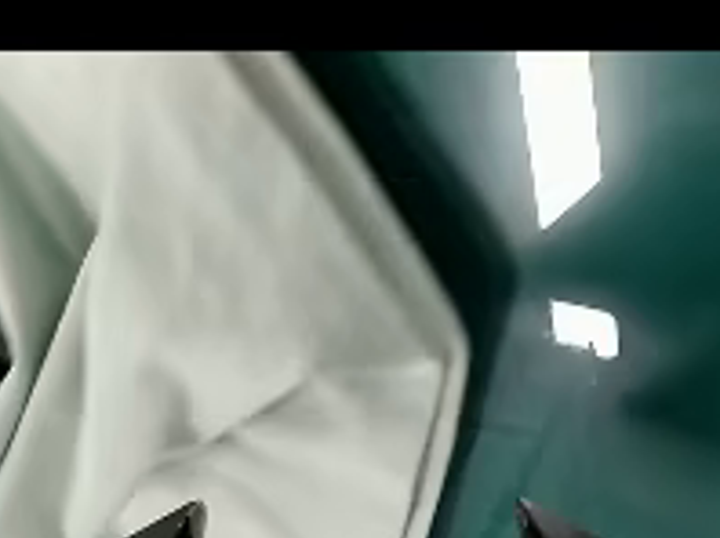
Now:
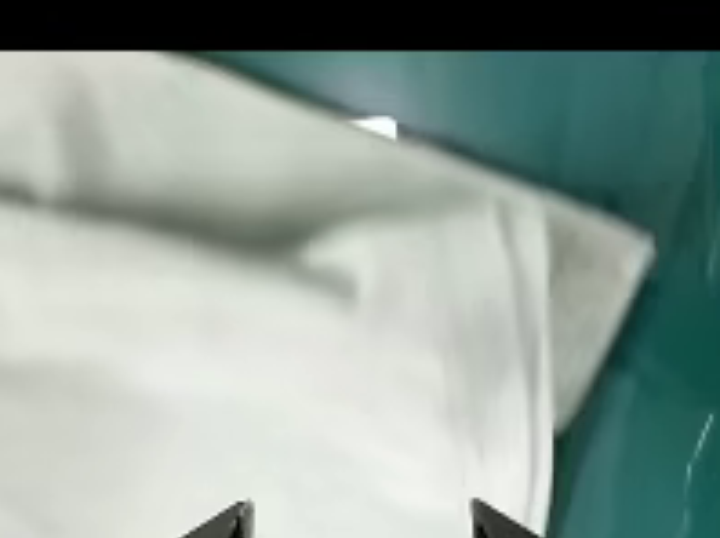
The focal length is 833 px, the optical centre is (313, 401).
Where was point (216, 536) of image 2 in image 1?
on the gripper
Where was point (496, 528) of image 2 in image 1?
on the gripper
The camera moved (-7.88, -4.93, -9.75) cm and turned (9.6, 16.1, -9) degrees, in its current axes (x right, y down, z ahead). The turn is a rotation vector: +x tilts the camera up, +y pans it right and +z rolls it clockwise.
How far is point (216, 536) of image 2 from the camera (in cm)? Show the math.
In image 1: it moves with the camera, so can't triangulate
Depth ≈ 14.9 cm
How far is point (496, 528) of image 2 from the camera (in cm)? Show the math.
In image 1: it moves with the camera, so can't triangulate
Depth ≈ 14.9 cm
